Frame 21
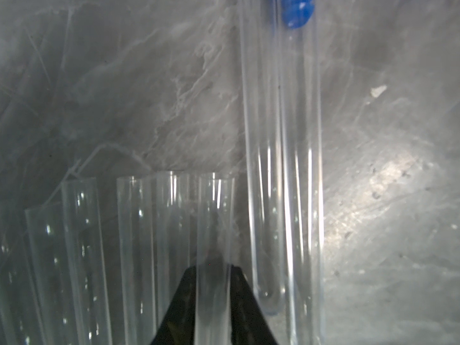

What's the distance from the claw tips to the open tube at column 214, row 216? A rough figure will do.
about 1 inch
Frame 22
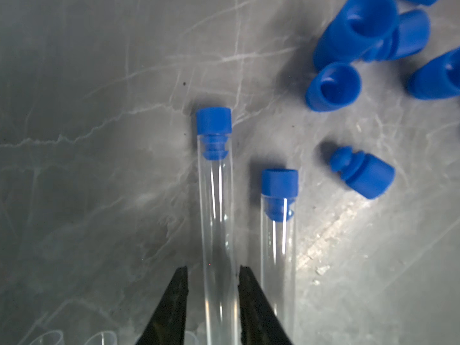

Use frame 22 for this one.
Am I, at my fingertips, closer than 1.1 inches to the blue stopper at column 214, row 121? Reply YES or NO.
NO
